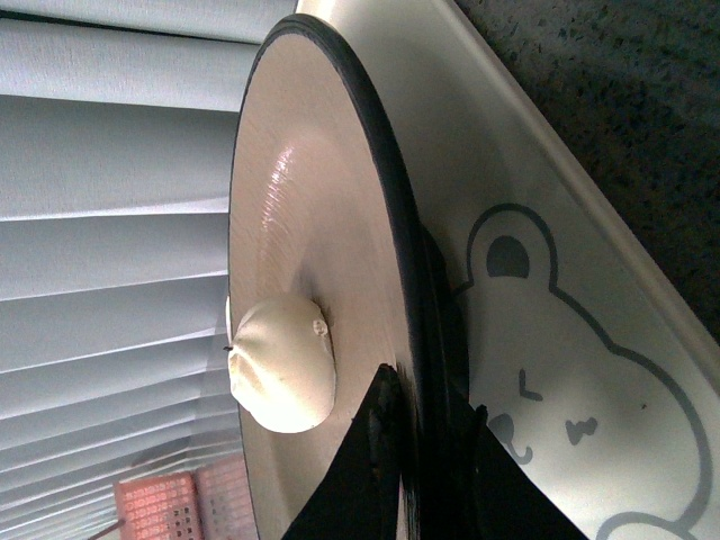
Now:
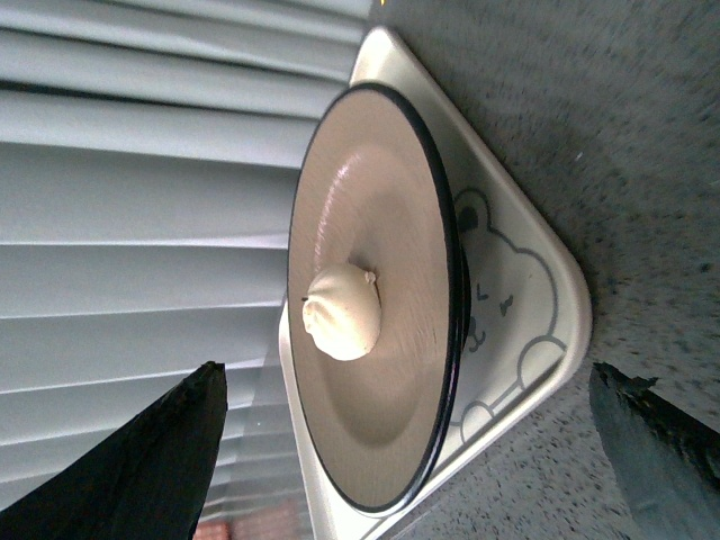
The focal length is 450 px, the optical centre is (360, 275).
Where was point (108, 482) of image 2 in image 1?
on the gripper
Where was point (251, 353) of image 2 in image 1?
[199, 324]
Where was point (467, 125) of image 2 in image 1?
[511, 86]
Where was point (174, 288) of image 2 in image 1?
[88, 265]
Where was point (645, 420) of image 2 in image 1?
on the gripper
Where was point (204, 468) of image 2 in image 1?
on the gripper
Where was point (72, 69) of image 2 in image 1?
out of view
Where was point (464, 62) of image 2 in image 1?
out of view
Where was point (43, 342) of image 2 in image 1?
out of view
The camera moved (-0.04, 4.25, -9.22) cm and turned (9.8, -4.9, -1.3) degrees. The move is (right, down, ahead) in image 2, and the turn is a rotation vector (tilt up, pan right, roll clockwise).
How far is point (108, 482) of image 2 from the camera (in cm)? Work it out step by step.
Match in image 1: it moves with the camera, so can't triangulate
Depth by eye ≈ 6.3 cm
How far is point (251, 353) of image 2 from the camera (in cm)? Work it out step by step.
Match in image 1: (199, 324)
Lens distortion: small
Corrected for the turn = (199, 324) rotated by (-9.8, 4.9, 1.3) degrees = (235, 398)
Parallax in y = 398 − 353 = 45 px
Pixels from centre = 398 − 275 = 123 px
Depth = (focal length × move down − pixels from centre × move ahead) / parallax = (450 × 4.25 − 123 × (-9.22)) / 45 = (1912.5 − (-1134.06)) / 45 = 3046.56 / 45 = 67.7 cm
